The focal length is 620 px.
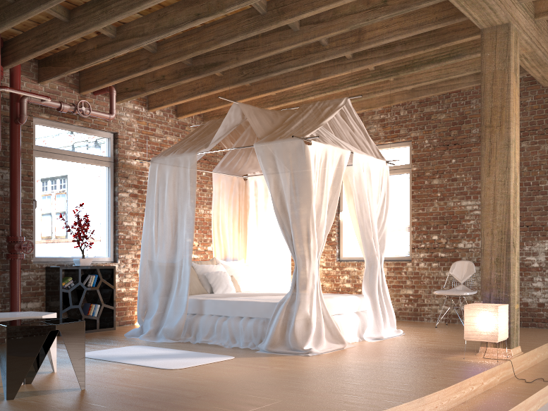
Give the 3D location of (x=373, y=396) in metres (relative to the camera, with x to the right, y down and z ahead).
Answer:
(0.67, 1.27, 4.03)

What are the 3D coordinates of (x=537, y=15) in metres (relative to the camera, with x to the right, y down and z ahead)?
(2.71, -1.96, 6.60)

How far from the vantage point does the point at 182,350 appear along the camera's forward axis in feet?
20.1

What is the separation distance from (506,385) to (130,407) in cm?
320

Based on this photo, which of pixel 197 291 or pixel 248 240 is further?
pixel 248 240

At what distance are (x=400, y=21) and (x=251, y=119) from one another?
1920mm

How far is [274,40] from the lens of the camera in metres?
7.16

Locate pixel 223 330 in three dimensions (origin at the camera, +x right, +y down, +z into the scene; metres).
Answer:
(-0.53, 1.33, 6.54)

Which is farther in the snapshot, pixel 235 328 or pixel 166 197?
pixel 166 197

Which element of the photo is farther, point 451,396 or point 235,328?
point 235,328

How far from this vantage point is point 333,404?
382cm

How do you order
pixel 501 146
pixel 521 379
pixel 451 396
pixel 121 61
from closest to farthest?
pixel 451 396, pixel 521 379, pixel 501 146, pixel 121 61

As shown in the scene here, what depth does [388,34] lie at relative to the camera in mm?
6963

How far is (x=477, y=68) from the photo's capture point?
813 centimetres

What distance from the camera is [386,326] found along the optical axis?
717cm

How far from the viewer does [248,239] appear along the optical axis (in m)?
8.89

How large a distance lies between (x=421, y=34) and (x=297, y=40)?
1.50 m

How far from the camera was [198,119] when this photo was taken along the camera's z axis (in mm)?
10079

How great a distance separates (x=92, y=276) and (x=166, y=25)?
10.8ft

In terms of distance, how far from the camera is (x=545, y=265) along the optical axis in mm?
8025

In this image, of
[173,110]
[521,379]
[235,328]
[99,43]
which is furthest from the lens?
[173,110]

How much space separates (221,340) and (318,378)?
2.03 meters

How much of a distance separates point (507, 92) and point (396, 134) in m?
3.57
